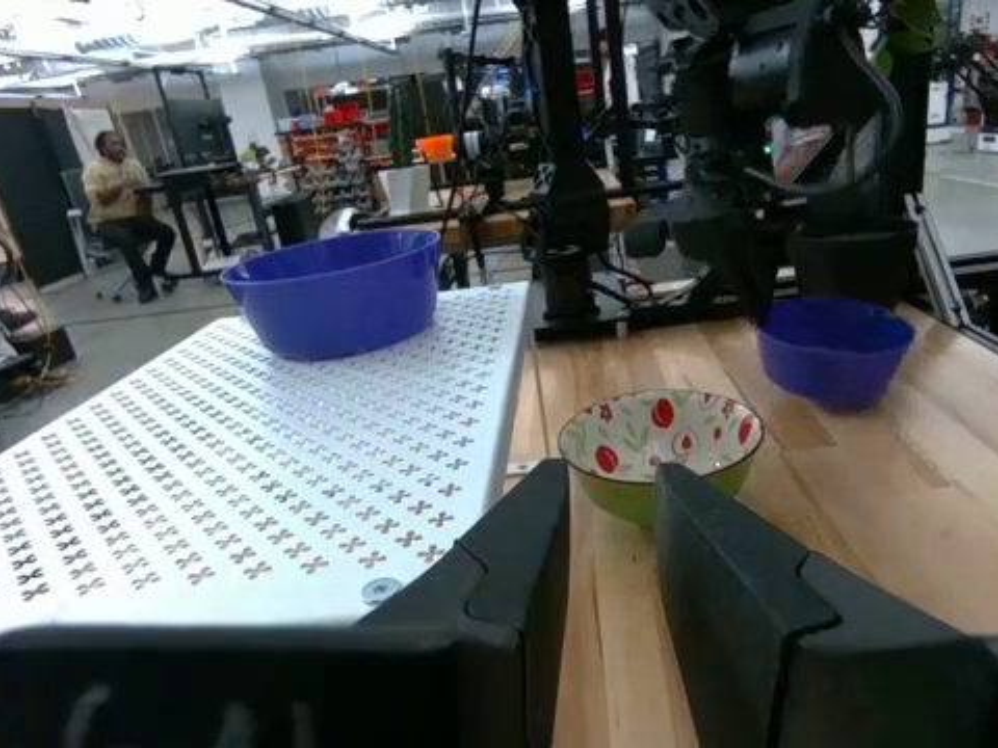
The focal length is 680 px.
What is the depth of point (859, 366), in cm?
46.0
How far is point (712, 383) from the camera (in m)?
0.548
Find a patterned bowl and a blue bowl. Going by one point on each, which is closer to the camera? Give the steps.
Patterned bowl: pixel (689, 426), depth ≈ 42.9 cm
Blue bowl: pixel (333, 294), depth ≈ 37.0 cm
Comparison: 37.0 < 42.9
Answer: blue bowl
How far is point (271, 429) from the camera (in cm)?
28.4
